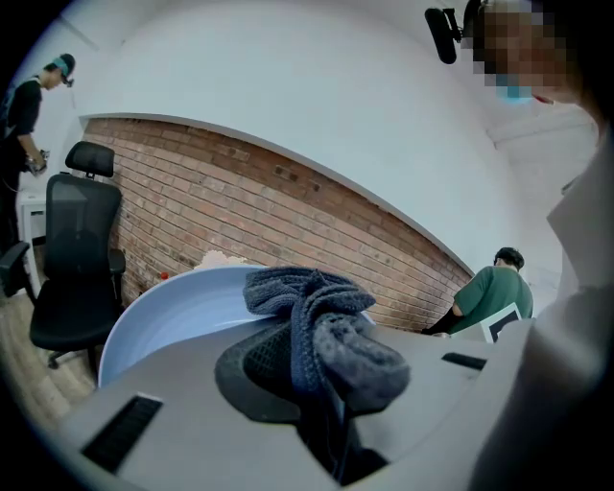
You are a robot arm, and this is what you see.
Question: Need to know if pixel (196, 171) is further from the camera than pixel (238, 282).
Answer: yes

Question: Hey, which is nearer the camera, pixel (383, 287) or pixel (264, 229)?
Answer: pixel (264, 229)

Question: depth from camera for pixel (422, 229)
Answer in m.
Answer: 0.672

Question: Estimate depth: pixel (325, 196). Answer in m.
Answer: 0.689

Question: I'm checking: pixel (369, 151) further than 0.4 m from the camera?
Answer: yes

